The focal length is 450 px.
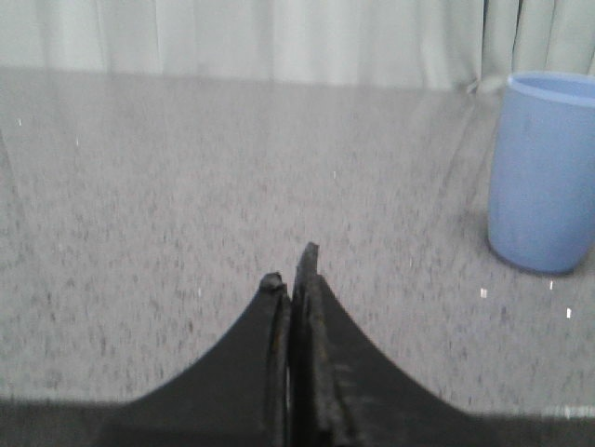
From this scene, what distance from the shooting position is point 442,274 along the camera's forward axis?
10.88 inches

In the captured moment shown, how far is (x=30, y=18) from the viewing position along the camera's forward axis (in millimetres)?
724

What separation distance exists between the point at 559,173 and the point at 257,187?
21.7 centimetres

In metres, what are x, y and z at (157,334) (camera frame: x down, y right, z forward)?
(0.063, -0.067, 0.218)

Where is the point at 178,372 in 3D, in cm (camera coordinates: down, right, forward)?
(7.2, -5.2, 19.7)

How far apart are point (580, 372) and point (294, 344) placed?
0.17m

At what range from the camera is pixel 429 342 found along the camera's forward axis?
22.3 cm

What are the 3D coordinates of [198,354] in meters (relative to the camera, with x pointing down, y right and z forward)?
(0.069, -0.045, 0.208)

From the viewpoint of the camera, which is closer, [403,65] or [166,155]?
[166,155]

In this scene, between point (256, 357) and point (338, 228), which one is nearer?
point (256, 357)

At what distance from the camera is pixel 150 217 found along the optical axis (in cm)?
32.2

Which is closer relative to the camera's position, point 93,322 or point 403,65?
point 93,322

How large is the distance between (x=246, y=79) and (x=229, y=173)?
15.91 inches

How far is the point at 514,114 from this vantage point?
258 mm

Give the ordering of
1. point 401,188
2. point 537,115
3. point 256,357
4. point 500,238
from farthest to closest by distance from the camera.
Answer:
point 401,188
point 500,238
point 537,115
point 256,357

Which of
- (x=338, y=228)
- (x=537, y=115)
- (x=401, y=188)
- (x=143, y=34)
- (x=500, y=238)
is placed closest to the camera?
(x=537, y=115)

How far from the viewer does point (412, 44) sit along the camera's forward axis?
0.74 m

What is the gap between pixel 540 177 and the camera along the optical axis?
0.26m

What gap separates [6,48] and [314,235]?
70.5cm

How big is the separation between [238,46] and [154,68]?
0.14 m

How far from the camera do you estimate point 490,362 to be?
212mm

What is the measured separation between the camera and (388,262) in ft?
0.93

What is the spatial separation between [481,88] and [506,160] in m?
0.55
